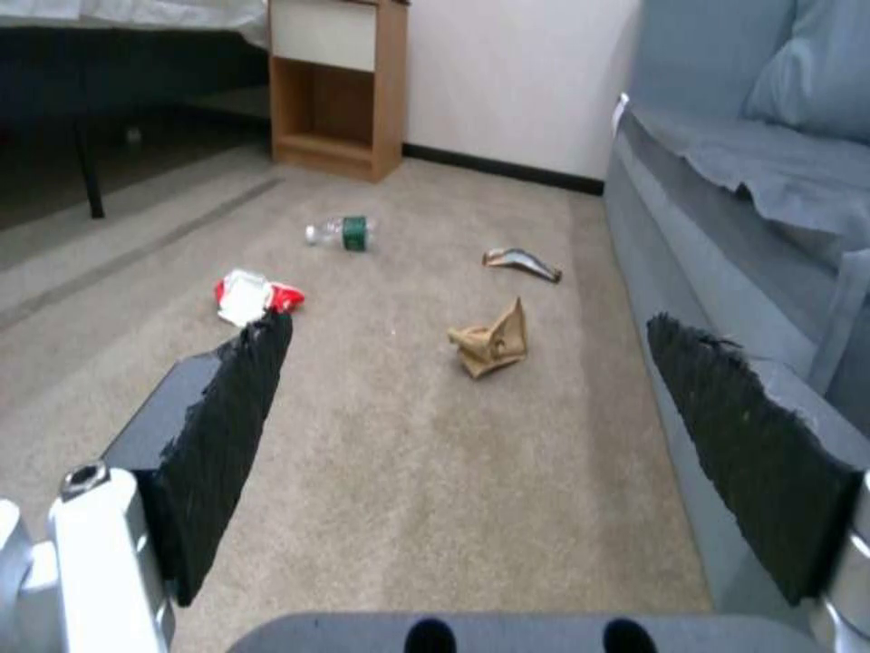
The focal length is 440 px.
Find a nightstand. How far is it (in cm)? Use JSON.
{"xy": [336, 51], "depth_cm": 145.2}
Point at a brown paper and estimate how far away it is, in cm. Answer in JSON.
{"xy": [488, 347], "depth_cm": 74.0}
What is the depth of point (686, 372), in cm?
10.9
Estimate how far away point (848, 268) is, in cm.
32.7
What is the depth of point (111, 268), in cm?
91.8
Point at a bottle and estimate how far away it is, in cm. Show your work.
Pixel: (354, 229)
Edge pixels: (305, 233), (372, 233)
Size in pixels = 372 - 305 = 67 px
Actual size ≈ 16.7 cm
Distance from the camera = focal length * actual size / size in pixels = 440 * 16.7 / 67 = 109.7 cm
